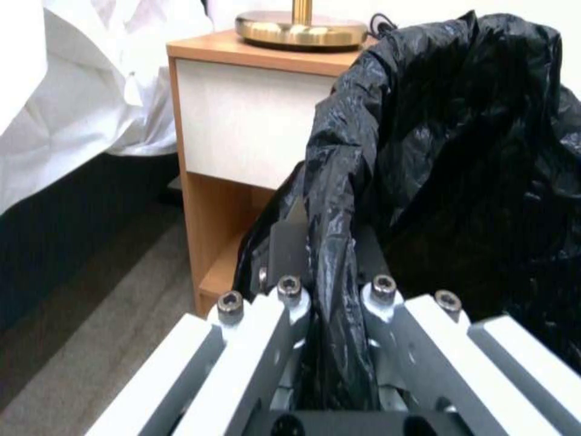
the spot at pixel <379, 99> distance from lens = 130 mm
camera range to the spot at pixel <96, 109> = 370 mm
the spot at pixel <193, 46> depth value = 446 mm
Euclidean the spot at pixel <117, 284>–the spot at pixel <491, 93> = 815 mm
closer: the spot at pixel <258, 171> or the spot at pixel <491, 93> = the spot at pixel <491, 93>
distance from camera to the spot at pixel <117, 284> = 739 mm
straight-line distance the spot at pixel <96, 109> to the spot at pixel <408, 143> = 378 mm
